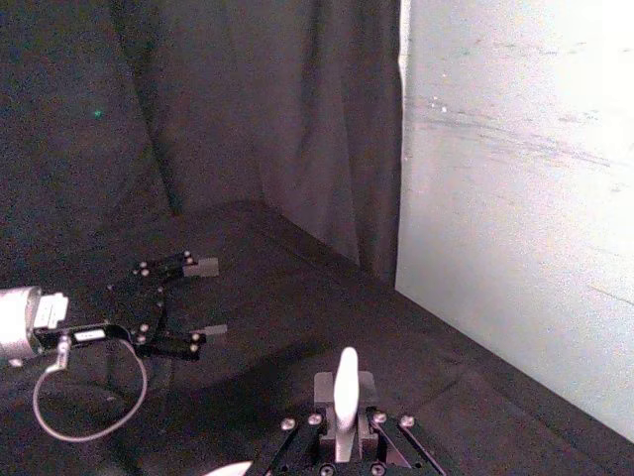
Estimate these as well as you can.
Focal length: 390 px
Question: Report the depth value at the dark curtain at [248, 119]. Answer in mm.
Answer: 782 mm.

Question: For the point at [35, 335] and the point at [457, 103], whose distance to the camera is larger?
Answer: The point at [457, 103].

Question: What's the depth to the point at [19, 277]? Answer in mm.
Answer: 641 mm.

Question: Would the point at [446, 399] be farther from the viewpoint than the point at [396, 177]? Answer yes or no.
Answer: No.

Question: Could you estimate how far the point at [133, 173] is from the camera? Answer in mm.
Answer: 727 mm.

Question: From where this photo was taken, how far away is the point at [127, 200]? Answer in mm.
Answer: 743 mm.

